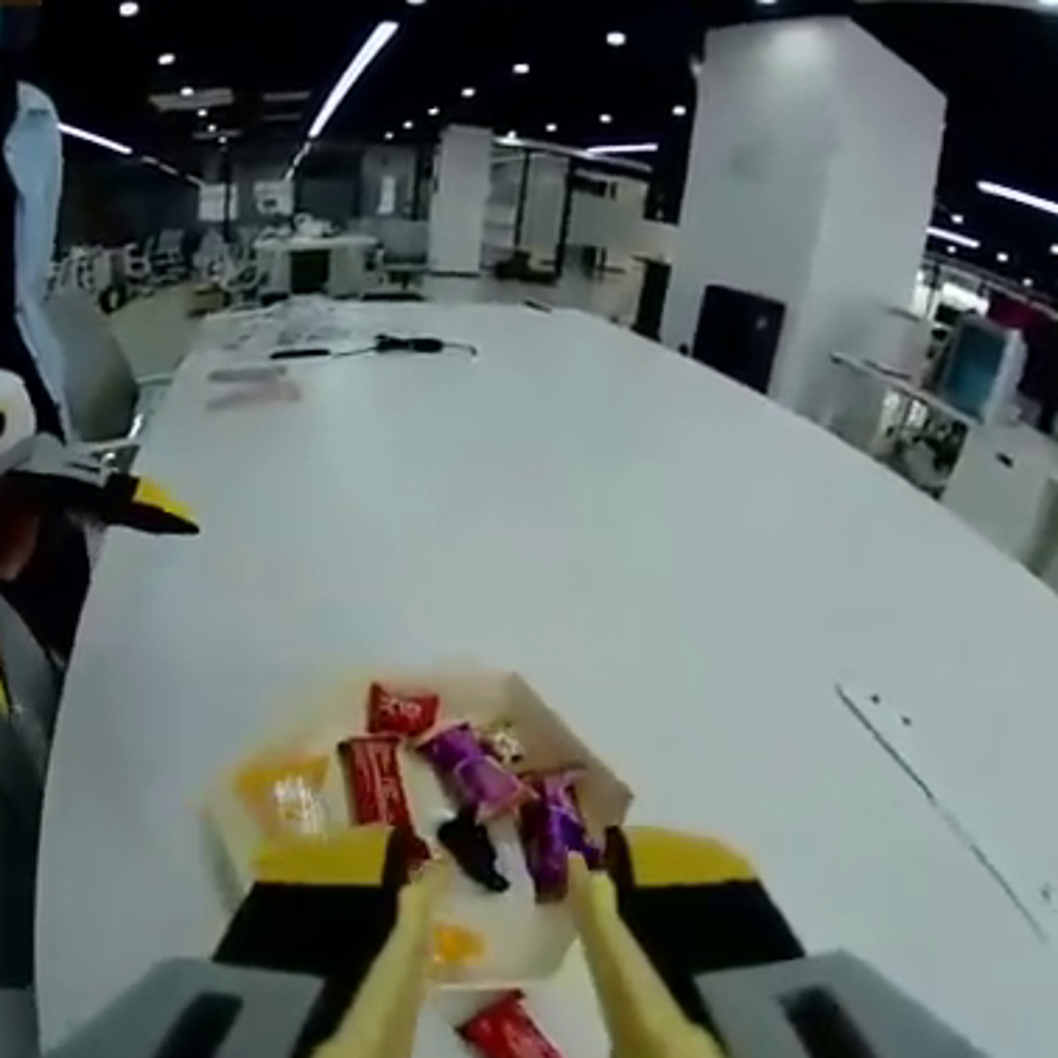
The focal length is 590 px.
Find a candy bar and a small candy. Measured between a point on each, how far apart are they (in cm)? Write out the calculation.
Candy bar: at (477, 782), depth ≈ 29.4 cm
Small candy: at (396, 712), depth ≈ 33.8 cm
Difference in the image plane ≈ 5.7 cm
Depth difference = 33.8 − 29.4 = 4.4 cm
Straight-line distance = √(difference in the image plane² + depth difference²) = √(5.7² + 4.4²) = 7.2 cm
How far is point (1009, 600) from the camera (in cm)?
58.5
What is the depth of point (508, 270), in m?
5.808
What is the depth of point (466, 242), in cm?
548.8
